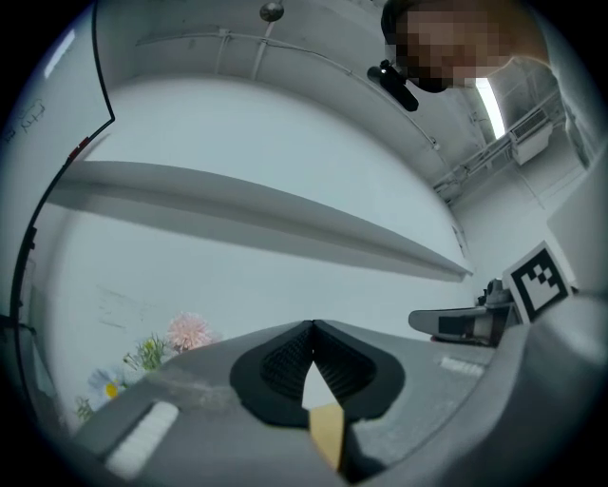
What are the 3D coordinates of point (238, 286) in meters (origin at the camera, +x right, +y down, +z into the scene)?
(-0.217, 0.132, 0.422)

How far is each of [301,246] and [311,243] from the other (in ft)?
0.15

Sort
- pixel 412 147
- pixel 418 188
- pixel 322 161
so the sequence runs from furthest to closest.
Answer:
pixel 412 147 > pixel 418 188 > pixel 322 161

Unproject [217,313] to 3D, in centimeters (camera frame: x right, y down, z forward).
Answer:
(-26.9, 20.4, 36.4)

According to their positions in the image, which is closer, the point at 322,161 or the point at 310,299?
the point at 310,299

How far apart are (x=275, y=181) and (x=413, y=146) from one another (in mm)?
2151

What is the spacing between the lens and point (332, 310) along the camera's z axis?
52.3cm

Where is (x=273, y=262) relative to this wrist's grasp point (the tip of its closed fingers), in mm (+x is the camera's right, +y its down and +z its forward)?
(-129, 10, 390)

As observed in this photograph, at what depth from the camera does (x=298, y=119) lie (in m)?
0.74

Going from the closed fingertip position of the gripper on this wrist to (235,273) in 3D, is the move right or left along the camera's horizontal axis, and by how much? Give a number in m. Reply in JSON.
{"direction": "left", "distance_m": 0.241}

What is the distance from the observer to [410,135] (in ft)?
4.35

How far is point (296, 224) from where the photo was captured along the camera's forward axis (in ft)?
1.97

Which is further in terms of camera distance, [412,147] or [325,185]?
[412,147]

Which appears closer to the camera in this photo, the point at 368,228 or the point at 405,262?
the point at 368,228

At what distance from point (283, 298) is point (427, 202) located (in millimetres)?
1730

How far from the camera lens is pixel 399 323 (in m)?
0.64

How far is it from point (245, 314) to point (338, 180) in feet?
2.09

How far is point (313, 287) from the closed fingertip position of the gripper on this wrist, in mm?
431

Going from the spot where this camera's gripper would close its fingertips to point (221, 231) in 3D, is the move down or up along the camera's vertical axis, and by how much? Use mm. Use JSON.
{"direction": "up", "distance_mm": 102}

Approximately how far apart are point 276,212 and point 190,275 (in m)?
0.37

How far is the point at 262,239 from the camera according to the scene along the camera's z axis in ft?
1.69

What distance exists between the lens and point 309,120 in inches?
31.42

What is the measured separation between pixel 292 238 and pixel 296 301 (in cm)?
24.1

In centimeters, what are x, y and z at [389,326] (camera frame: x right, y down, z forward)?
(40.7, 40.5, 60.1)

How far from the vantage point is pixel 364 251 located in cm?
71.7

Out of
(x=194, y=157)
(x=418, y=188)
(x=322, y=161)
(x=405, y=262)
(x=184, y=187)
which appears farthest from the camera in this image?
(x=418, y=188)

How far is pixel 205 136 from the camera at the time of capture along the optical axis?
0.40 meters
